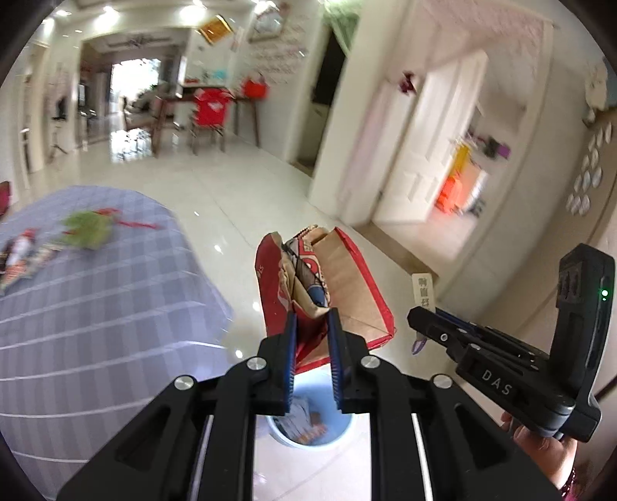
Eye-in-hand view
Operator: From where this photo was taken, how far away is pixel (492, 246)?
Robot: Around 103.8 centimeters.
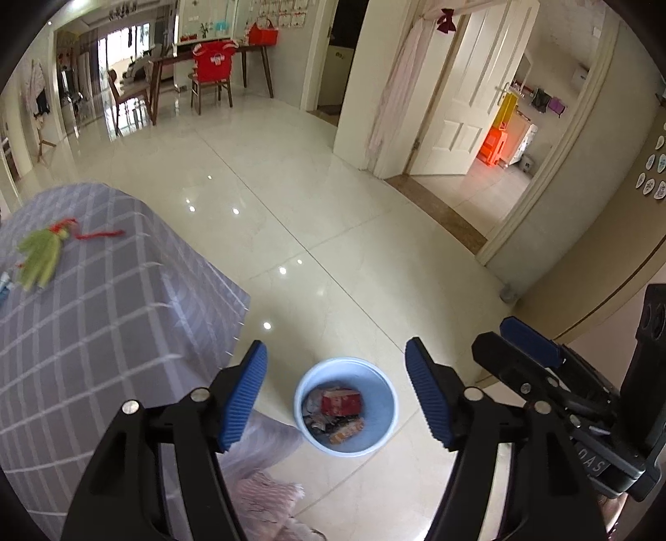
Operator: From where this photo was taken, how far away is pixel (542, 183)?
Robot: Around 83.4 centimeters.
